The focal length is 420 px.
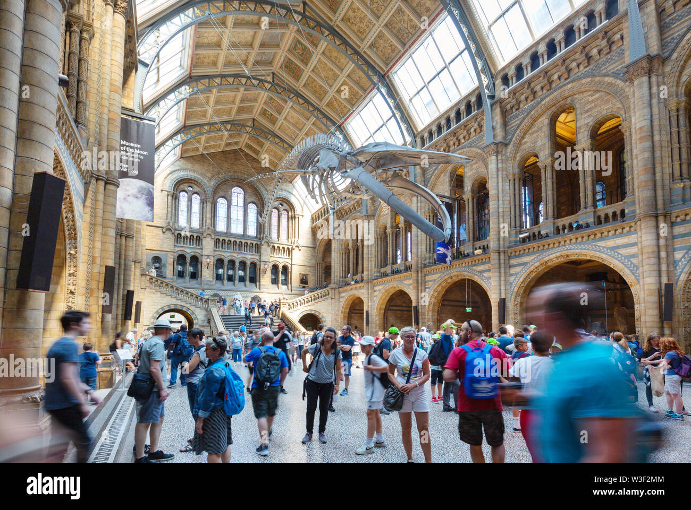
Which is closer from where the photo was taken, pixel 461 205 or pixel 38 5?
pixel 38 5

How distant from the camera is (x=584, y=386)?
65.5 inches

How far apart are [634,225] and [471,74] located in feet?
35.0

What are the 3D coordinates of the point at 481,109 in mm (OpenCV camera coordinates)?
(6106, -6546, 18828)

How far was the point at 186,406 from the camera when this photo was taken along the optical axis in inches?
310

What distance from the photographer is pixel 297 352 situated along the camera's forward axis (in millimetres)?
16828

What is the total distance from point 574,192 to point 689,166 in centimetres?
975

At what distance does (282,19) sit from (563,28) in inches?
502

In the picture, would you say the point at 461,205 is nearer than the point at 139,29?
No

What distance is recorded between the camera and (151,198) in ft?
38.4

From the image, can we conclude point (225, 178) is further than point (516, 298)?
Yes

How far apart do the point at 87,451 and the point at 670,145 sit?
595 inches

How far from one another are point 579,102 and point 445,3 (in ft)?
22.9

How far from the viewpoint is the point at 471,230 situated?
20016mm

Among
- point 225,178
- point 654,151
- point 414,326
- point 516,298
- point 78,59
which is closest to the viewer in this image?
point 78,59

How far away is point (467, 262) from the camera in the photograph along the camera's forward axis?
19328 mm

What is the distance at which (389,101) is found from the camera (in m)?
23.2

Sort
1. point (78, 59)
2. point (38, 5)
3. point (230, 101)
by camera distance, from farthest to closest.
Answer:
point (230, 101) → point (78, 59) → point (38, 5)

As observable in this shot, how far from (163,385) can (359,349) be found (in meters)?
16.8

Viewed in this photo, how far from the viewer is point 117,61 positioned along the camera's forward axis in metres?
11.0

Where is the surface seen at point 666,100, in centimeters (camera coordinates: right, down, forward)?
(925, -447, 1211)

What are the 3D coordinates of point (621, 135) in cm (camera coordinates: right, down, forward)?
(1256, -547, 1916)

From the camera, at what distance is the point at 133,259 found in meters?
22.0
